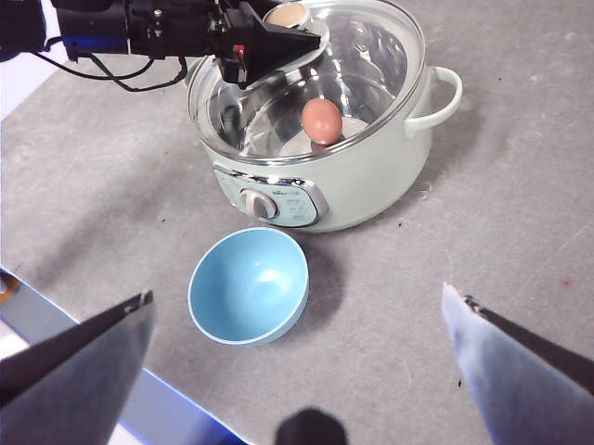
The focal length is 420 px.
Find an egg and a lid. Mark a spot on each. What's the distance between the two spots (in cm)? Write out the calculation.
Egg: at (320, 115), depth ≈ 44.0 cm
Lid: at (368, 69), depth ≈ 46.6 cm
Difference across the image ≈ 7.9 cm
Depth difference = 46.6 − 44.0 = 2.6 cm
Distance = √(difference across the image² + depth difference²) = √(7.9² + 2.6²) = 8.3 cm
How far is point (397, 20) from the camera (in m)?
0.410
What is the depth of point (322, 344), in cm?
40.1
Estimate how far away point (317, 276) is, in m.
0.441
